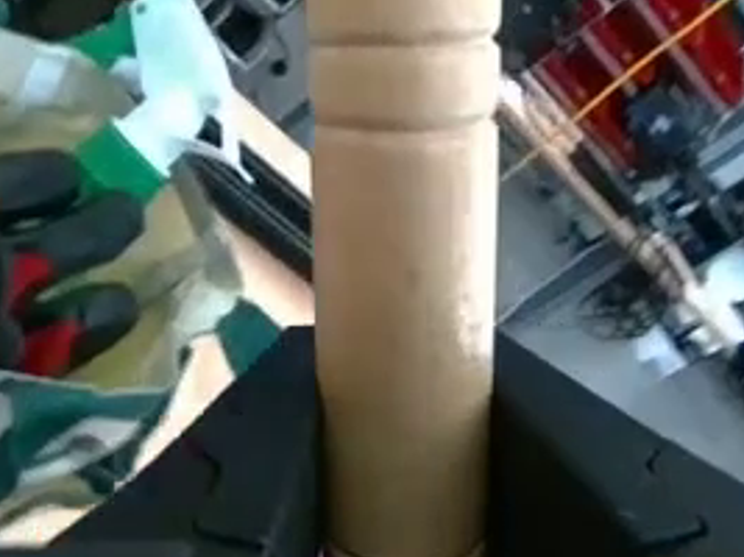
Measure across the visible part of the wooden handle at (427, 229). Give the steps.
Real size ≈ 1.6 cm
Endpoints: (316, 229), (494, 229)
Apparent size = 494 − 316 = 178 px
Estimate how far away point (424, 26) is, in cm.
7.4
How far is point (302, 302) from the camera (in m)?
0.648
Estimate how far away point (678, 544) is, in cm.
5.8
